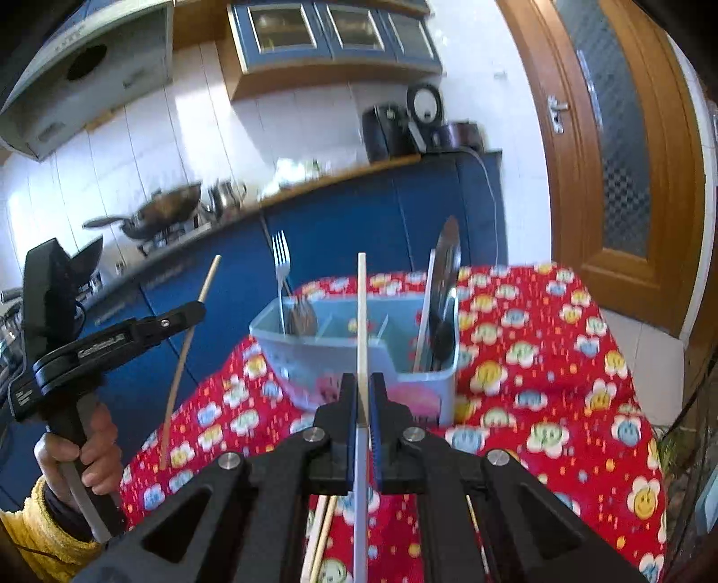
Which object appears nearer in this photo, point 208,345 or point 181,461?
point 181,461

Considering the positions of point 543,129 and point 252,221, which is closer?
point 252,221

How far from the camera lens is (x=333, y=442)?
78 millimetres

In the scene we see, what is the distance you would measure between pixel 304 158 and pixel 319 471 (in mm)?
1345

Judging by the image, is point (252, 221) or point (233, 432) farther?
point (252, 221)

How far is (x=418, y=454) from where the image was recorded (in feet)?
0.234

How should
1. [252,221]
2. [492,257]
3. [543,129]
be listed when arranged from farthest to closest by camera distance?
1. [492,257]
2. [543,129]
3. [252,221]

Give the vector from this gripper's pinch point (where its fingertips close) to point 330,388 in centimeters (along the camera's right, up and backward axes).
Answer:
(-2.8, -3.2, -11.2)

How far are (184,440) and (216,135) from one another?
117.9cm

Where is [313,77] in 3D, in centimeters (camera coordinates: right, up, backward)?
(-20.9, 106.0, -89.9)

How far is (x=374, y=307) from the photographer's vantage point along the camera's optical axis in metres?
0.256

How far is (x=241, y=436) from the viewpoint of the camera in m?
0.274

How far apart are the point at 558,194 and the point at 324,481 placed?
1440 millimetres

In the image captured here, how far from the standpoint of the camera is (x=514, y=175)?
1.149 meters

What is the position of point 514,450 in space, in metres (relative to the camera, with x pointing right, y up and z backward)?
(0.128, -0.115, -0.181)

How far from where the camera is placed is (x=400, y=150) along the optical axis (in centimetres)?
104.3

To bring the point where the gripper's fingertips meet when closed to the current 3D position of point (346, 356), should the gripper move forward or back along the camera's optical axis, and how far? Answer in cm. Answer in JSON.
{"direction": "forward", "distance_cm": 8.1}

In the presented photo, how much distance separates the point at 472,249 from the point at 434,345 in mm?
1152

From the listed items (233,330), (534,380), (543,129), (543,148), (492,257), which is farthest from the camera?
(492,257)

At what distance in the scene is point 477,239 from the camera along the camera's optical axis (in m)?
1.228

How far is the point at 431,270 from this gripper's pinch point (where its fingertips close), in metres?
0.124

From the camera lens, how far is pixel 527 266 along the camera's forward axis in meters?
0.433

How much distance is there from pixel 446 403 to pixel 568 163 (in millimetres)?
1303

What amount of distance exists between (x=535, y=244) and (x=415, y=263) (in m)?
0.794

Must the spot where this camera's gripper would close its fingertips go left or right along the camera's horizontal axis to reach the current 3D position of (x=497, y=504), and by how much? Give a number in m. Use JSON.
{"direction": "right", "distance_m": 0.031}

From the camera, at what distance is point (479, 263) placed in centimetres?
128.9

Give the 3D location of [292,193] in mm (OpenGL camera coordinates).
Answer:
(-179, 312, -666)
